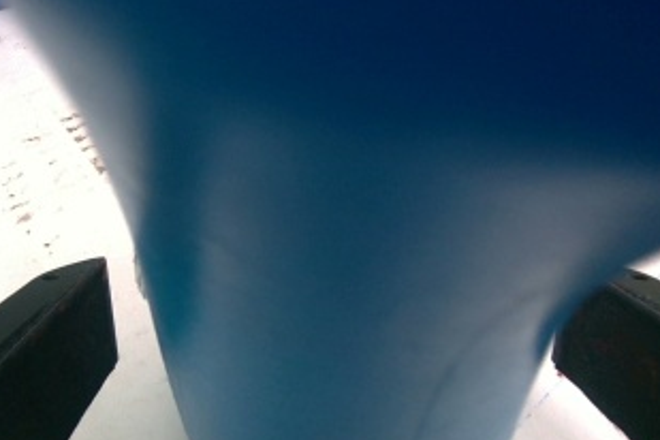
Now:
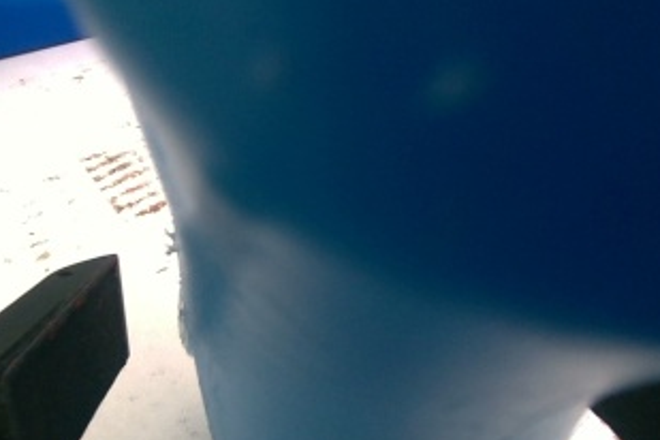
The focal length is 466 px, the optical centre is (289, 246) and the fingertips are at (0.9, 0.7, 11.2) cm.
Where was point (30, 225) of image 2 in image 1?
[11, 186]
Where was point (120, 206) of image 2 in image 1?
[103, 166]
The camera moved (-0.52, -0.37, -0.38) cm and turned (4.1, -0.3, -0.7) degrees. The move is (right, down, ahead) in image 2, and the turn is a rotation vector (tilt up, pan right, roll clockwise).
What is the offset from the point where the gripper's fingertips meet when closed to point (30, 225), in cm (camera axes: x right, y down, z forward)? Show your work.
In image 1: (11, 186)
Lens distortion: small, but there's too little parallax to triangulate reliably
Estimated depth ~ 23.0 cm
Right of the camera = (x - centre x) * depth / focal length = (30 - 289) * 23.0 / 466 = -12.8 cm
Down from the camera = (y - centre y) * depth / focal length = (225 - 246) * 23.0 / 466 = -1.0 cm
From the fingertips = (right, down, depth) - fingertips = (-12.8, -1.0, 23.0) - (0.9, 0.7, 11.2) = (-13.7, -1.7, 11.8) cm
Between the fingers? no
